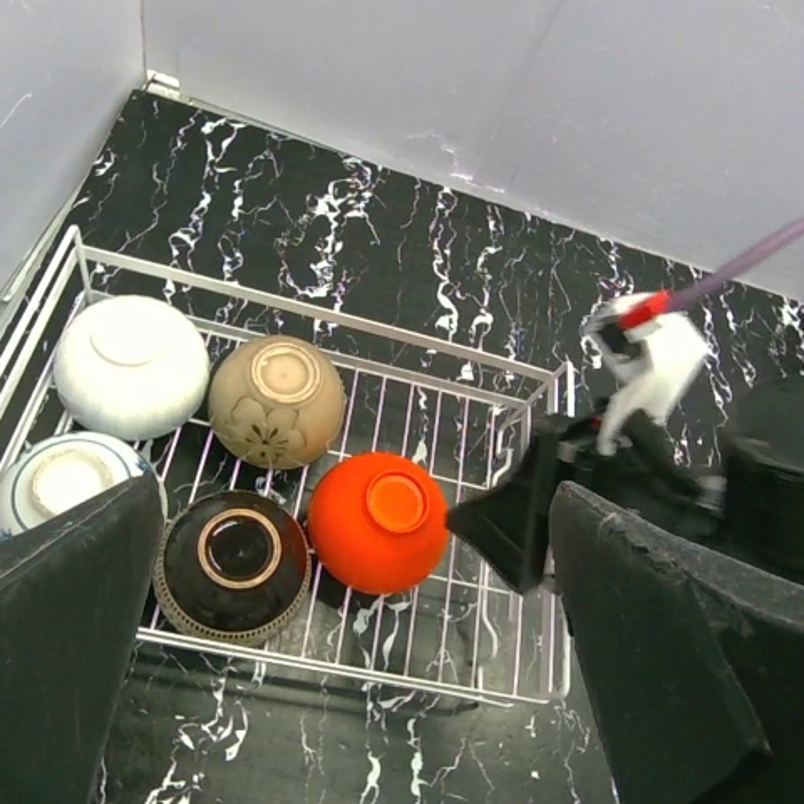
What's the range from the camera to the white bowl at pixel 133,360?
Approximately 463 millimeters

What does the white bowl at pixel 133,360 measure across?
Approximately 110 millimeters

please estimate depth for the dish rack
Approximately 542 millimeters

